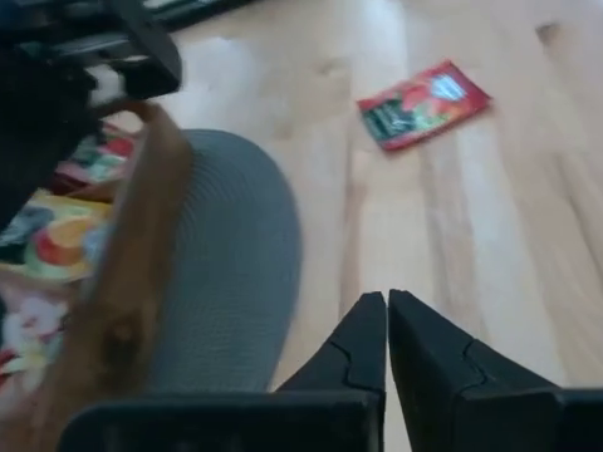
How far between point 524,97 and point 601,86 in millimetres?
42

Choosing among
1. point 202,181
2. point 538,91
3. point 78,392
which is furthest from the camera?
point 202,181

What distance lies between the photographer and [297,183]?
0.908 ft

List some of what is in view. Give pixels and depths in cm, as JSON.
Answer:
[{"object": "red sachet", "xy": [421, 107], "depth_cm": 27.0}]

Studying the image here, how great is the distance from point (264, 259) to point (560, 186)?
0.17 meters

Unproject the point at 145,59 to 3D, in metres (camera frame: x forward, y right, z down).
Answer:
(0.190, -0.069, -0.075)

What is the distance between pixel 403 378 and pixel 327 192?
7.23 inches

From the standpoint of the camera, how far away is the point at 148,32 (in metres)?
0.17

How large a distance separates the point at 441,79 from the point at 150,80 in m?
0.19

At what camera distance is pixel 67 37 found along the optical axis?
0.556 feet

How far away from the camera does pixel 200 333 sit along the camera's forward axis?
228 mm

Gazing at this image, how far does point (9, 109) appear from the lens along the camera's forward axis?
0.17 m

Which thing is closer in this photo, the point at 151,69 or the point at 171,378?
the point at 151,69

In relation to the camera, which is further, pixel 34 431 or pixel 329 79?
pixel 329 79

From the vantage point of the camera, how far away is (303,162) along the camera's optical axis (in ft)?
0.95

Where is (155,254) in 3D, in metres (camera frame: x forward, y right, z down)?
(0.272, -0.093, 0.018)

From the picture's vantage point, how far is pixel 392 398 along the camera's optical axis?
164mm

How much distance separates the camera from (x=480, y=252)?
0.19 metres
